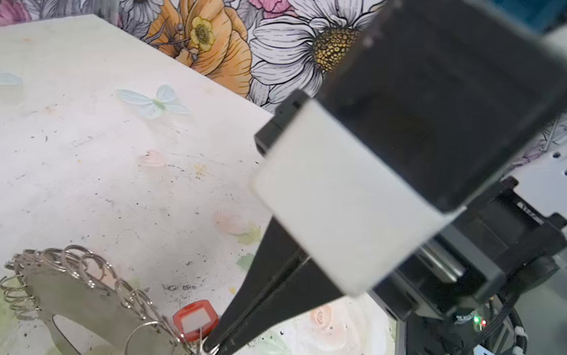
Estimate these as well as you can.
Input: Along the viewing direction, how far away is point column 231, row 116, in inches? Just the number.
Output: 23.1
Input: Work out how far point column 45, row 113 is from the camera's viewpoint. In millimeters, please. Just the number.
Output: 400
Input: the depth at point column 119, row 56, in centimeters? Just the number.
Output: 59.1
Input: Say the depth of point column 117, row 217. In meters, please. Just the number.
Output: 0.330
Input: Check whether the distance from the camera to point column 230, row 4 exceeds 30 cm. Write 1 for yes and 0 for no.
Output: 1
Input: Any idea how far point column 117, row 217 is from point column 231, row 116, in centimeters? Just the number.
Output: 30.2
